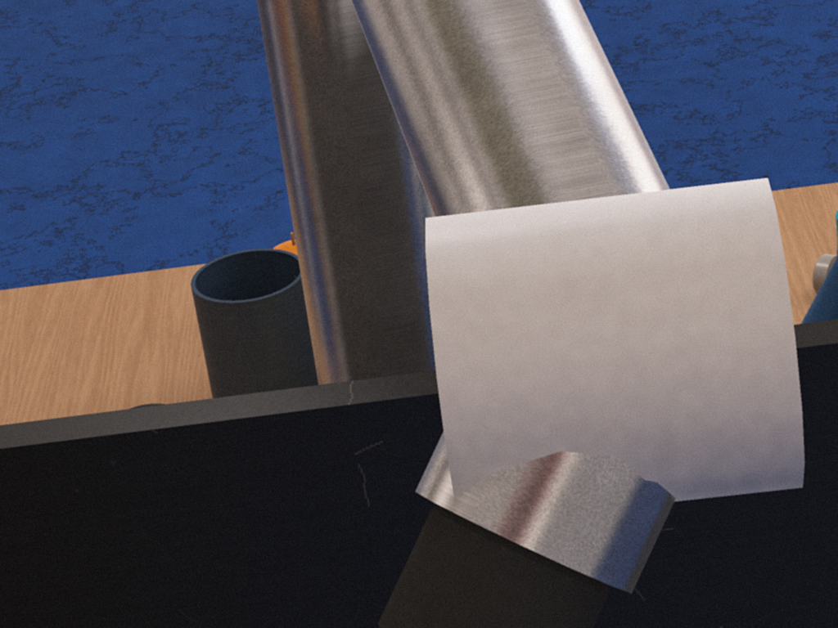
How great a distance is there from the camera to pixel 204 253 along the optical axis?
158.15 inches

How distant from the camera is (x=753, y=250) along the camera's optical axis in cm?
83.7

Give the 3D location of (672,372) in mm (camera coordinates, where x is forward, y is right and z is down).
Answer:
(831, 79, 18)

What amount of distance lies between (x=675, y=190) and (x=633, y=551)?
118mm

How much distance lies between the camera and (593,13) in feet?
15.310

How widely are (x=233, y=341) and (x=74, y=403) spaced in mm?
172

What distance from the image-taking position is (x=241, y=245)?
4025 millimetres

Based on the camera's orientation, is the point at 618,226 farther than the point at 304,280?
No

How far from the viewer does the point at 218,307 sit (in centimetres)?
183.2

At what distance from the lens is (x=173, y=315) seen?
205.5cm

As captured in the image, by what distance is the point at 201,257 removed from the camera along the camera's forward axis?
4.006 meters

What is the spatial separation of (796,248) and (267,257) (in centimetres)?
41.4

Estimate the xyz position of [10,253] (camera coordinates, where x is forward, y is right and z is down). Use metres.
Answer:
(4.110, -0.632, -0.094)

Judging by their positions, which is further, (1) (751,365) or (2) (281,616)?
(2) (281,616)

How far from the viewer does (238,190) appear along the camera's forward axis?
13.797 ft

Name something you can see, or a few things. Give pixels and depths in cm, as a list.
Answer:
- mug (254,323): 183.2 cm

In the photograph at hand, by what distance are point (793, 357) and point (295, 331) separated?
1.041 meters

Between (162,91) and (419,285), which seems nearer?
(419,285)
